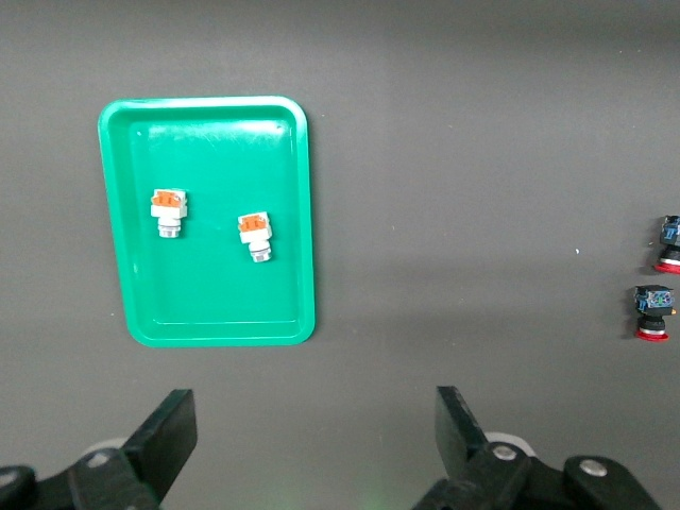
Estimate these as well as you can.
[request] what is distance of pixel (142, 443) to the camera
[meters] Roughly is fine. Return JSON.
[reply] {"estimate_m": 0.12}
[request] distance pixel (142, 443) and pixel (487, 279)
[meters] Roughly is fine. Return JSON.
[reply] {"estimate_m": 0.54}
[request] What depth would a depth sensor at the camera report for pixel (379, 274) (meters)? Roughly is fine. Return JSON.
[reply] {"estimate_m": 0.59}
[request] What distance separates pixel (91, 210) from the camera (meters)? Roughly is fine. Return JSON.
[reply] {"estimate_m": 0.57}
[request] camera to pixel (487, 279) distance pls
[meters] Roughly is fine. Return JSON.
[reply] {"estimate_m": 0.59}
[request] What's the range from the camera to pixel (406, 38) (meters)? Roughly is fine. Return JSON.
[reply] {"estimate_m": 0.52}
